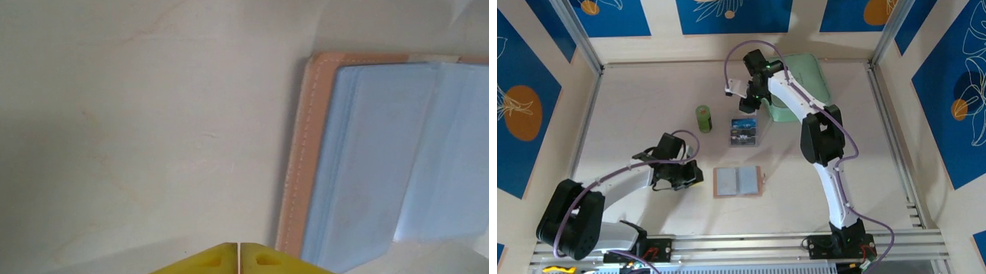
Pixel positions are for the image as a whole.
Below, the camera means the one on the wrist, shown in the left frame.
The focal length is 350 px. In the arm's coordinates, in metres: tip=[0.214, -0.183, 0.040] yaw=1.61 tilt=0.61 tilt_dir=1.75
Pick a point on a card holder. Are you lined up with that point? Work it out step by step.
Card holder: pixel (377, 157)
Going straight down, the gripper lands at: (192, 214)
Gap right in the picture ≈ 0.080 m
Gap up in the picture ≈ 0.002 m
Picture right, in the arm's axes = (cos(yaw), sin(yaw)) = (cos(1.61), sin(1.61)) = (-0.039, 0.999)
Picture up, in the arm's axes = (-sin(yaw), cos(yaw)) = (-0.999, -0.039)
Move = gap right × picture right + gap up × picture up = 0.080 × (-0.039, 0.999) + 0.002 × (-0.999, -0.039) = (-0.005, 0.080) m
Target = tip + move = (0.214, -0.183) + (-0.005, 0.080) = (0.209, -0.103) m
Distance to move = √((-0.005)² + 0.080²) = 0.080 m
Lined up (within 0.02 m)? 0.080 ≥ 0.02, so no
